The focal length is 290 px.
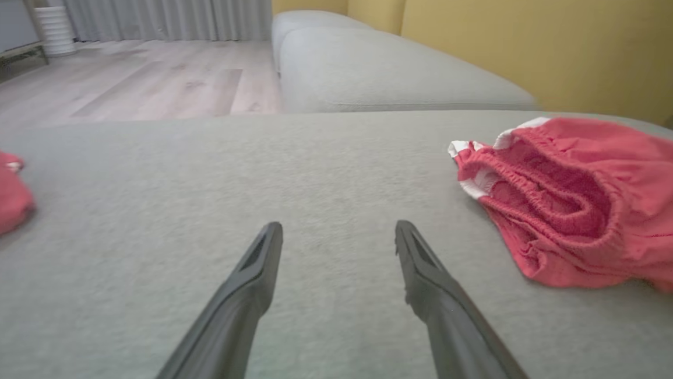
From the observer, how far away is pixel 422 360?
12.3 cm

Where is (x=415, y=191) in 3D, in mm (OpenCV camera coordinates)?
(61, 2, 219)

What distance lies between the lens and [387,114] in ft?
1.223

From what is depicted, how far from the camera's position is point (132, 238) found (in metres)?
0.171

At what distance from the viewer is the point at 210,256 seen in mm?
162

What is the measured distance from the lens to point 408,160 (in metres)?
0.259

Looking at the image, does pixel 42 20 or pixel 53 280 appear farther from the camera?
pixel 42 20

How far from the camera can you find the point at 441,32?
3.720 ft

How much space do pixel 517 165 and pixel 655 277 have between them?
0.100m

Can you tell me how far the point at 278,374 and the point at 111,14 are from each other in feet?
13.208

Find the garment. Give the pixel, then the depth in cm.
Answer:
[594,212], 16.1 cm

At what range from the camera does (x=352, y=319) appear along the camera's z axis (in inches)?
5.36

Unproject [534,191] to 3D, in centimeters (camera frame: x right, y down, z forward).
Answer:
(12.9, 0.1, 18.3)

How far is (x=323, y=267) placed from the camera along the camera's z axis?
158 millimetres

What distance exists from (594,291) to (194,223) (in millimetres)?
246

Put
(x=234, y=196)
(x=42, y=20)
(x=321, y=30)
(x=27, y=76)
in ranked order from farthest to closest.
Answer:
(x=42, y=20) → (x=27, y=76) → (x=321, y=30) → (x=234, y=196)

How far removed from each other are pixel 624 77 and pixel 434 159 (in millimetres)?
630

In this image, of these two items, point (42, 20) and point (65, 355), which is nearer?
point (65, 355)
